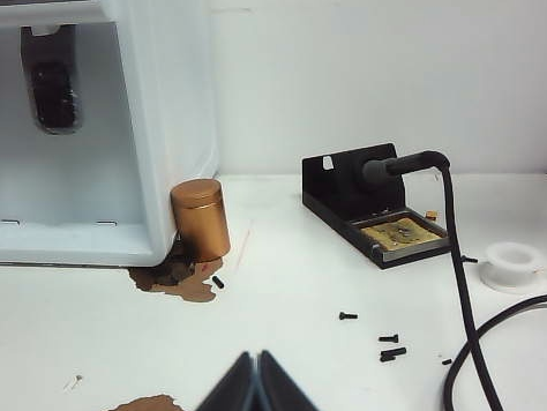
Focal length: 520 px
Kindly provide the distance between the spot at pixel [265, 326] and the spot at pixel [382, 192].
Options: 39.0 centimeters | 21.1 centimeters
21.1 centimeters

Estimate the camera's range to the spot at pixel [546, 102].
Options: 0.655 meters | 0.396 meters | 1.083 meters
0.655 meters

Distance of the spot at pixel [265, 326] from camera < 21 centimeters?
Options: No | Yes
No

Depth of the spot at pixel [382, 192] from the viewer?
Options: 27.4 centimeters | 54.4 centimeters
54.4 centimeters

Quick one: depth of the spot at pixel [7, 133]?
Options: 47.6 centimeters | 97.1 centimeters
47.6 centimeters

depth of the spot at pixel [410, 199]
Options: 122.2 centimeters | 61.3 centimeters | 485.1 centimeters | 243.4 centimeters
61.3 centimeters

